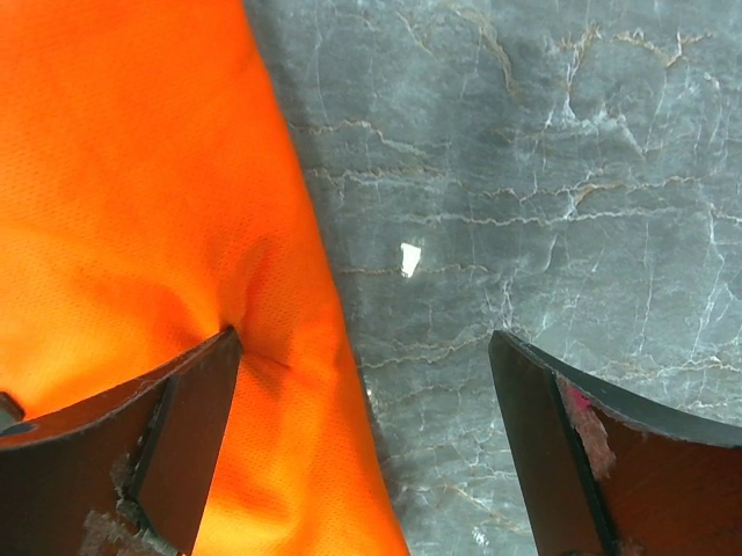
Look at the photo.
What is the forward (approach-axis) distance from the jaw tips to the orange cloth at pixel (158, 226) in cm?
Answer:
Roughly 1.8 centimetres ahead of the tips.
teleop check: sideways distance from claw to the orange cloth at pixel (158, 226) in cm?
Answer:
6.0 centimetres left to line up with the orange cloth at pixel (158, 226).
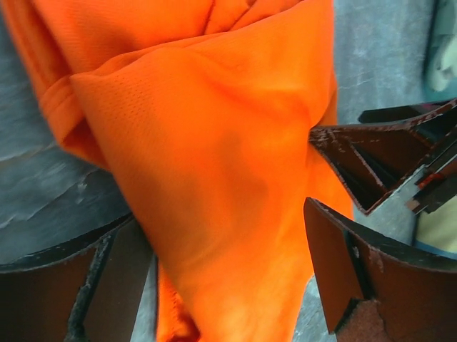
What is the forward (approach-axis) distance from the jaw tips to the orange cloth at pixel (193, 97) in cm?
Answer:
Roughly 2.3 centimetres ahead of the tips.
teleop check: sideways distance from claw to the orange cloth at pixel (193, 97) in cm?
Answer:
1.6 centimetres left to line up with the orange cloth at pixel (193, 97).
